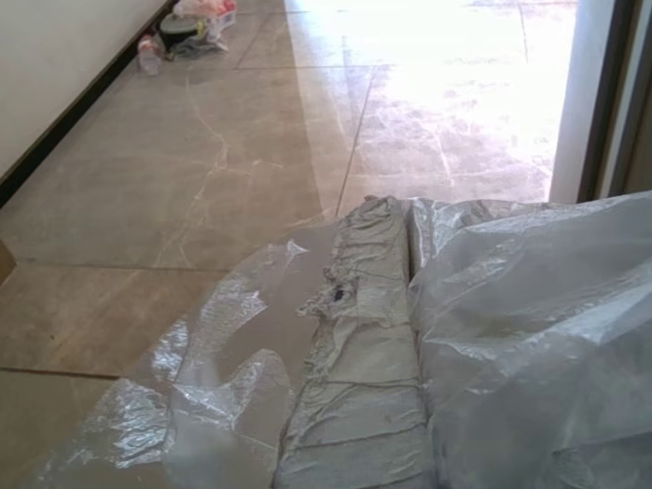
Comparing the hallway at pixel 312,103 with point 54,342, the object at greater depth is the hallway at pixel 312,103.
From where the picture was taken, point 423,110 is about 5 feet away.
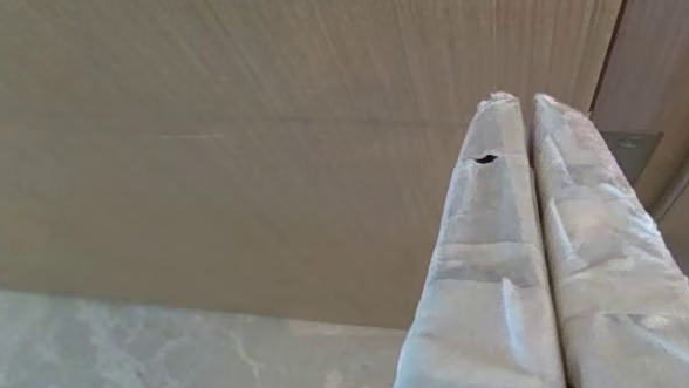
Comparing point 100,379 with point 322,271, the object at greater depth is point 100,379.
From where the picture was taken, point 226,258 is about 2 feet away.
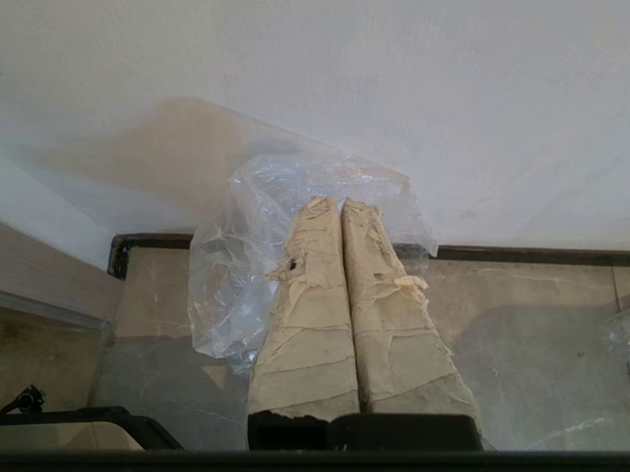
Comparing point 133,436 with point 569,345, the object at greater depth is point 569,345.
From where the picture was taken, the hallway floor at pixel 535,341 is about 2 feet away.
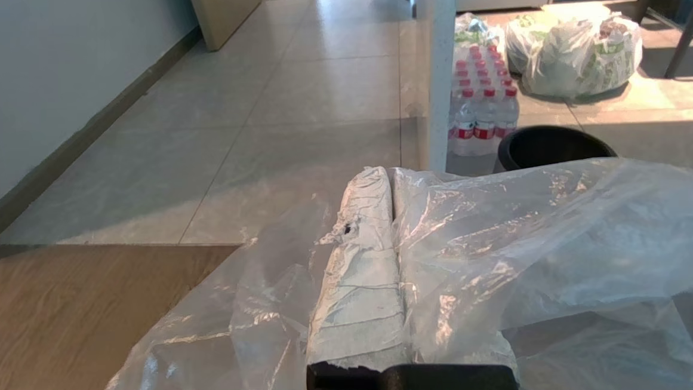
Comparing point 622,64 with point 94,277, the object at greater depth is point 622,64.
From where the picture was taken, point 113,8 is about 6 feet away.
